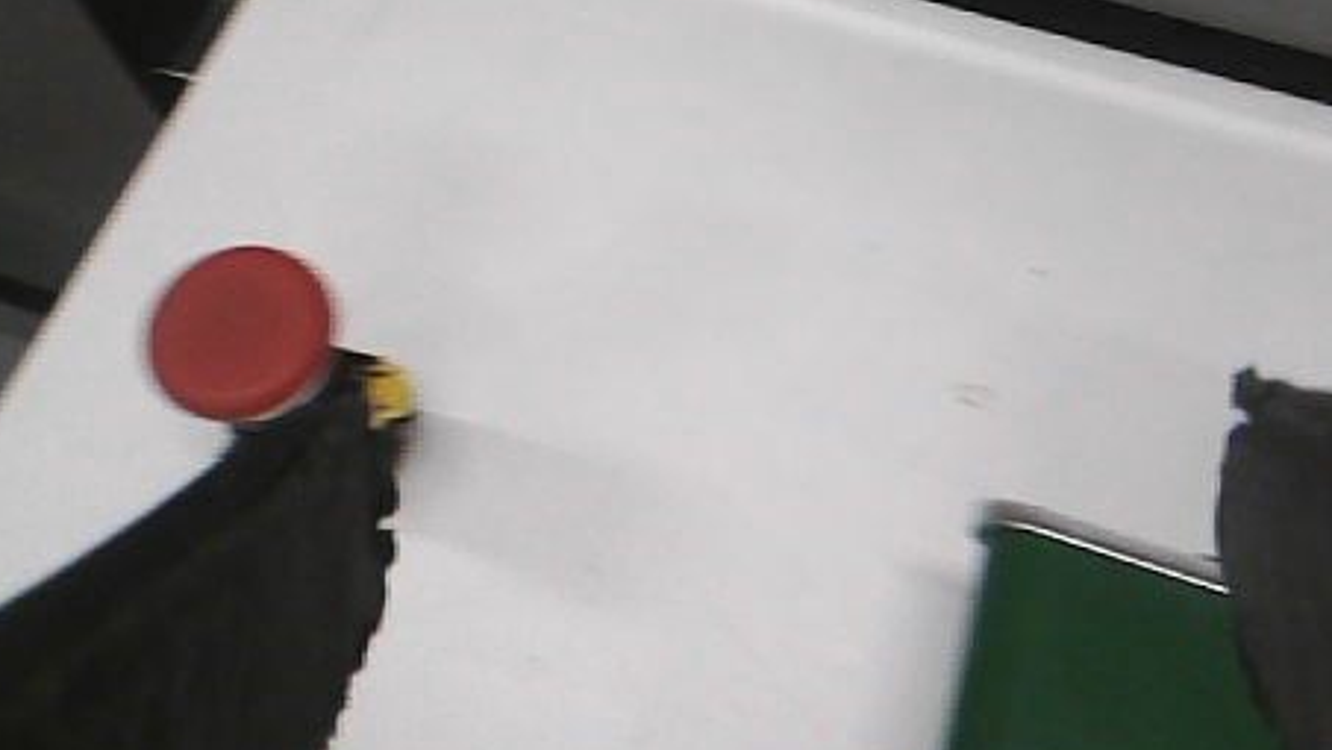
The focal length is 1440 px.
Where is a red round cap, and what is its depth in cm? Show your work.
Pixel: (242, 333)
Opposite edges: (151, 333), (330, 333)
Size in pixels = 330 - 151 = 179 px
Actual size ≈ 3.5 cm
Distance = focal length × actual size / size in pixels = 1440 × 3.5 / 179 = 28.2 cm
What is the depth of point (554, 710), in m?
0.325
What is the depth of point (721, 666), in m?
0.331
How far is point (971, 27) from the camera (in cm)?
42.8
